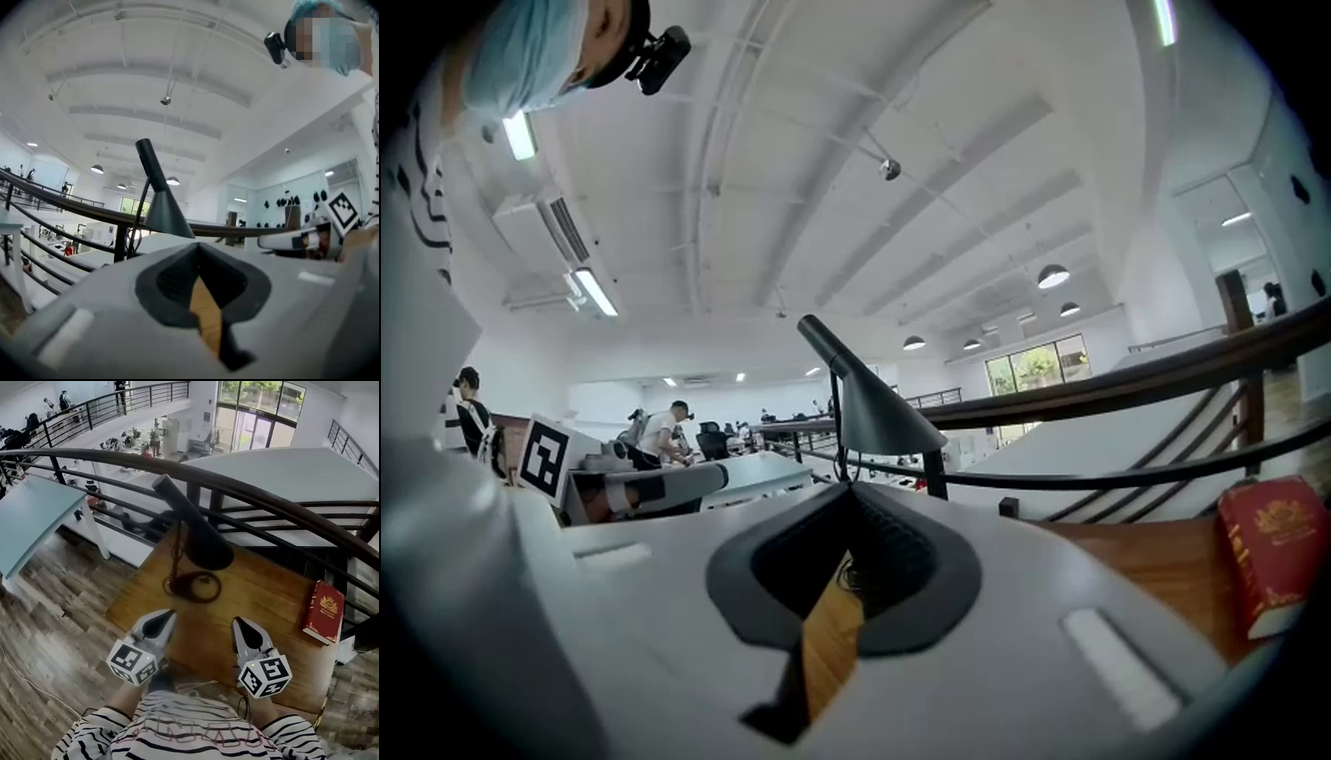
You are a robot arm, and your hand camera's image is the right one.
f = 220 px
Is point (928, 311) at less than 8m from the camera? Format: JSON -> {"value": true}
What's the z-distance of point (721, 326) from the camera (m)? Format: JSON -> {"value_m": 4.39}
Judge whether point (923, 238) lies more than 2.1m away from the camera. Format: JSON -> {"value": true}
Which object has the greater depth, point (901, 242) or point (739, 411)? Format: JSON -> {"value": "point (739, 411)"}
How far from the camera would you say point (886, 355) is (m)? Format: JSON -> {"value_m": 6.05}
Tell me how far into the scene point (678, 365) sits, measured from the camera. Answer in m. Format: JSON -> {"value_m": 4.06}
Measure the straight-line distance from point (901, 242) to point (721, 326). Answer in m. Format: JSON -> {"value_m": 3.99}
